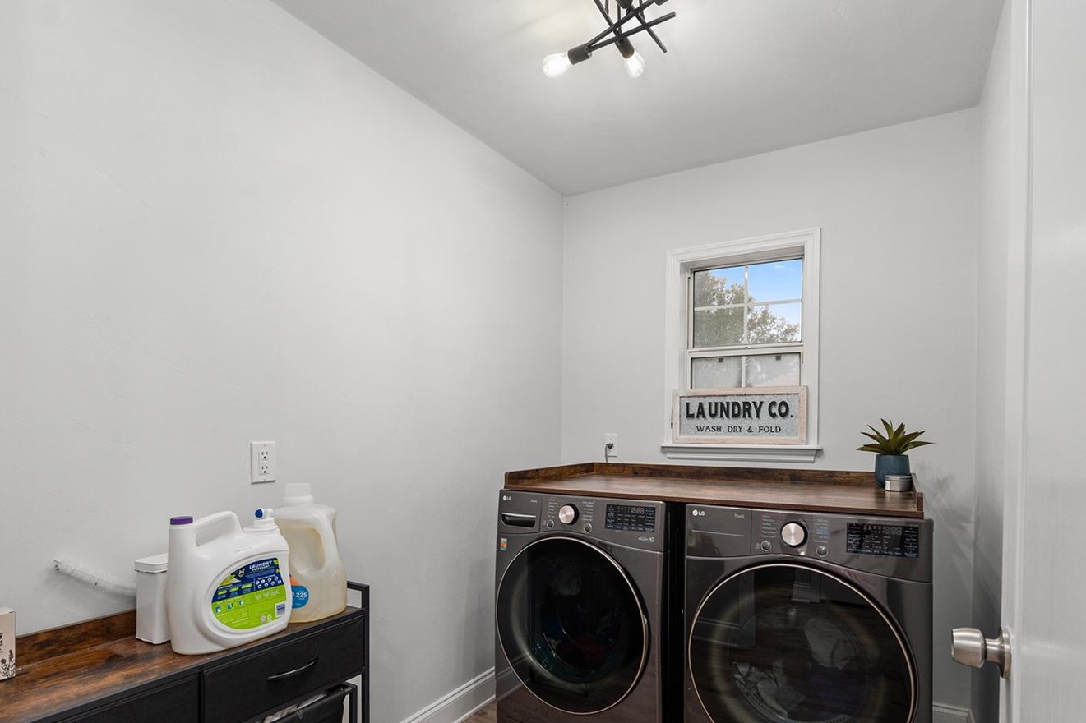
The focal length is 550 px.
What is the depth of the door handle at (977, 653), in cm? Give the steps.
Edge pixels: (951, 653), (1011, 653)
Physical size ≈ 8.1 cm
Apparent size = 1011 - 951 = 60 px
Distance = focal length * physical size / apparent size = 550 * 8.1 / 60 = 74.2 cm
